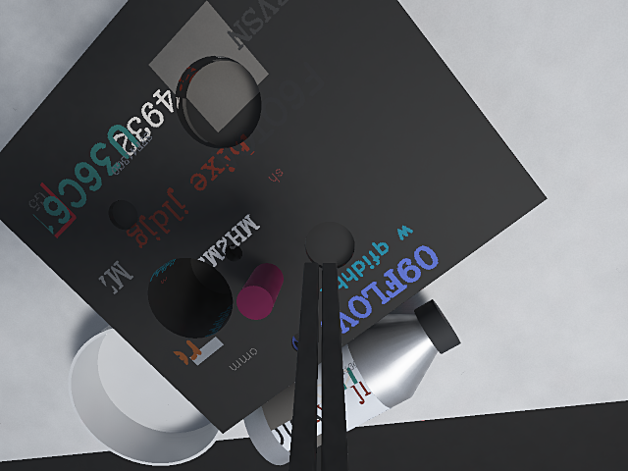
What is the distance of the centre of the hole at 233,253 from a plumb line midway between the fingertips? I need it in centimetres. About 4.5 centimeters
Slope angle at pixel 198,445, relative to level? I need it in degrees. About 87 degrees
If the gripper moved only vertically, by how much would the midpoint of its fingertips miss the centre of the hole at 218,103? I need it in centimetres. About 7.4 centimeters
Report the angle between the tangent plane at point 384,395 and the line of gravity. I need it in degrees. About 77 degrees
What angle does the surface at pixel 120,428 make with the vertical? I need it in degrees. About 3 degrees
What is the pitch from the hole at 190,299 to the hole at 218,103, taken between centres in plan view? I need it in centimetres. About 9.3 centimeters
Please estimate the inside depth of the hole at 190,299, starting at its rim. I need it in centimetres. About 5.5 centimeters
